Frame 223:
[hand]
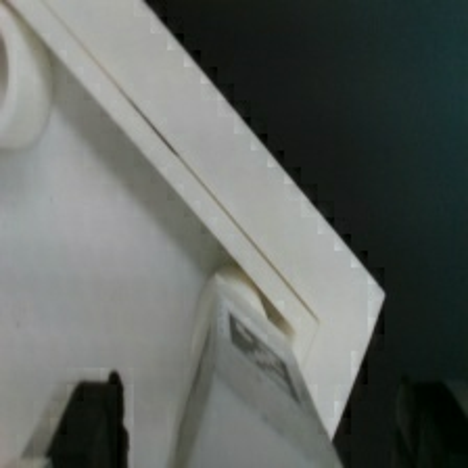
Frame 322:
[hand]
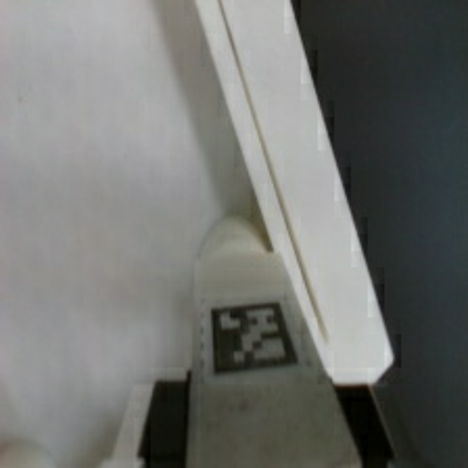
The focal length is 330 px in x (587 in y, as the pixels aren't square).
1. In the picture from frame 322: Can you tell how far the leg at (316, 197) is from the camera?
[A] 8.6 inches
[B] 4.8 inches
B
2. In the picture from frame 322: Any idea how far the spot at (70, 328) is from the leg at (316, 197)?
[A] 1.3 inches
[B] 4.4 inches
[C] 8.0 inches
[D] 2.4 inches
B
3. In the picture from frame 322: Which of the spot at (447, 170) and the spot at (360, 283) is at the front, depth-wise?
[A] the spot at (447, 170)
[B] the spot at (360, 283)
B
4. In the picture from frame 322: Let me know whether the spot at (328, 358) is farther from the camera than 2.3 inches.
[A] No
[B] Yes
B
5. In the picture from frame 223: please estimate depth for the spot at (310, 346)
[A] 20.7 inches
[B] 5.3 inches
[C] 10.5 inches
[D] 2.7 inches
B
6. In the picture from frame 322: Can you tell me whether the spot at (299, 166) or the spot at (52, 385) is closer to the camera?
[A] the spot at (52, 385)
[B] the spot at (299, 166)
B
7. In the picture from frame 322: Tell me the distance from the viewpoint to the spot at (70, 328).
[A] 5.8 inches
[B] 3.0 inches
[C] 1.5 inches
A
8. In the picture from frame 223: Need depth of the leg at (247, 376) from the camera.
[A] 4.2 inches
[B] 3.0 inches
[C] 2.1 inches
B
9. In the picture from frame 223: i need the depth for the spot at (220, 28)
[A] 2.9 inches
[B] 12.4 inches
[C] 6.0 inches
C
